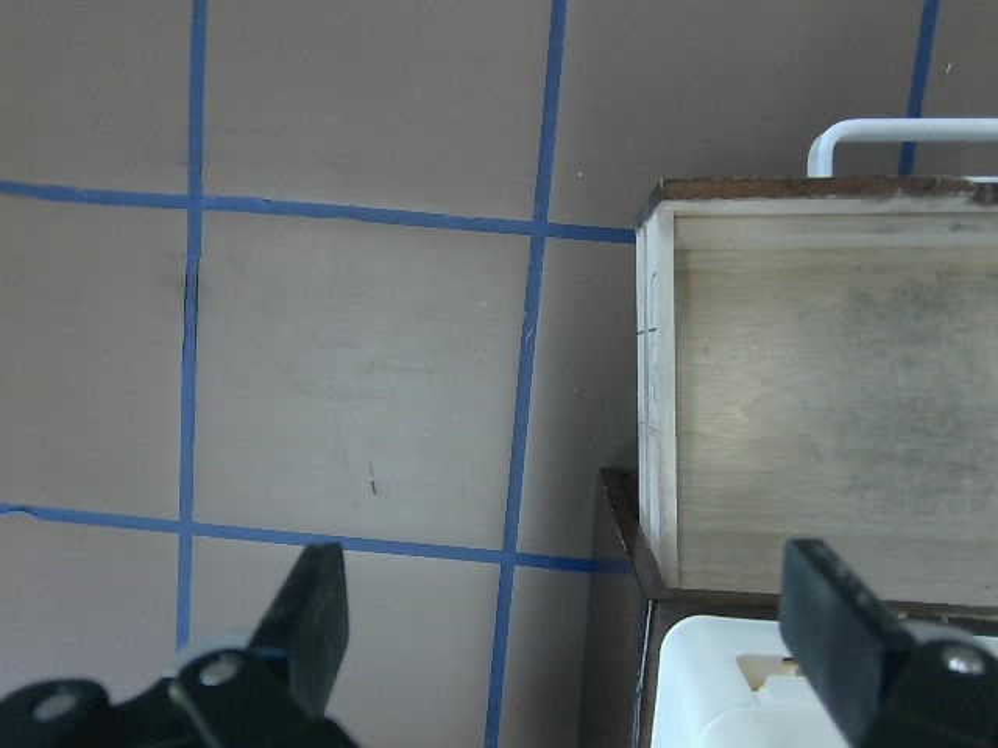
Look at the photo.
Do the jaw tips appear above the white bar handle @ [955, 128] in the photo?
No.
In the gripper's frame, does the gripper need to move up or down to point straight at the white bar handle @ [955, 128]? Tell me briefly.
Move up.
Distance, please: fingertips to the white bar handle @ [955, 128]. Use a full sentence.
The straight-line distance between the gripper tips and the white bar handle @ [955, 128] is 31.9 centimetres.
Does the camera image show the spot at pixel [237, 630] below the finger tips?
Yes.
